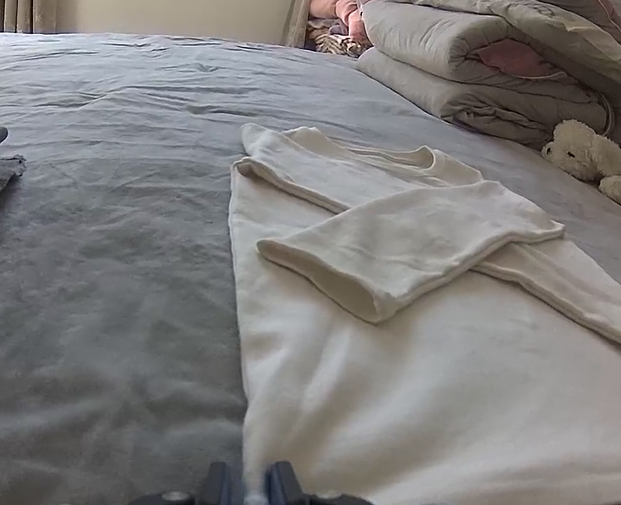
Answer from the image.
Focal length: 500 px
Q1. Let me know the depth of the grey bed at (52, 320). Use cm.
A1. 21.0 cm.

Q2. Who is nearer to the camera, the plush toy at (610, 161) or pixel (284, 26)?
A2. The plush toy at (610, 161).

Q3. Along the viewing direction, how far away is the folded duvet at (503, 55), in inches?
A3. 35.6 in.

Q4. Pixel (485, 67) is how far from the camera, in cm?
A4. 92.2 cm.

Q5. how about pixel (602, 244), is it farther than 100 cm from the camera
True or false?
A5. False.

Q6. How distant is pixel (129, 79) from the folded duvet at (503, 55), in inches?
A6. 27.8 in.

